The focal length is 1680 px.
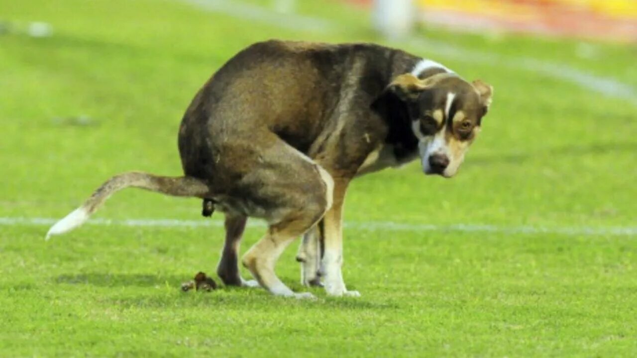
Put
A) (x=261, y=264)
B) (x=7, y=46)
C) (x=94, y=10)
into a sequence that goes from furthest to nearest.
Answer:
(x=94, y=10)
(x=7, y=46)
(x=261, y=264)

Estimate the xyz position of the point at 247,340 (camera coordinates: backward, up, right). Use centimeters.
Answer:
(-888, -85, -38)

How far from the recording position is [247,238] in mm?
13938

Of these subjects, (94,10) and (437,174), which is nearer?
(437,174)

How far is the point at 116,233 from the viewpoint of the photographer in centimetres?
1388

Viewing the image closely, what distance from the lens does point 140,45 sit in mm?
31750

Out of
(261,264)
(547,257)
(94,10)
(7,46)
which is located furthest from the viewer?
(94,10)

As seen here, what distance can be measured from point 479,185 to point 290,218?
25.3 ft

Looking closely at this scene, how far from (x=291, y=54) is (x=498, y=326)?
2646 mm

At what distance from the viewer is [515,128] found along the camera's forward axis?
22.7 metres

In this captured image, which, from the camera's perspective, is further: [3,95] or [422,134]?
[3,95]

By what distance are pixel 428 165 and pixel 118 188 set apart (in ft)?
6.40

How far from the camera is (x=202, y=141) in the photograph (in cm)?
1066

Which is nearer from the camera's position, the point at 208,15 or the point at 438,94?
the point at 438,94

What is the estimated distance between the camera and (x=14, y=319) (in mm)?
9453

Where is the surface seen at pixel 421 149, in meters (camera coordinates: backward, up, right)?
(-10.78, 0.19, 0.66)

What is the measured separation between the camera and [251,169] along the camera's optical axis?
10.5 m

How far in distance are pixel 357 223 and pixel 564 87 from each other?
13178 mm

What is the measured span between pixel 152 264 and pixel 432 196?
5.34 metres

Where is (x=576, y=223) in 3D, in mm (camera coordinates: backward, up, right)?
(-15172, -406, 2325)

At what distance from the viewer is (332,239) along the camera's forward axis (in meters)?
10.9

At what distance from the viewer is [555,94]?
2634 cm

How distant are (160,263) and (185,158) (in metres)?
1.83
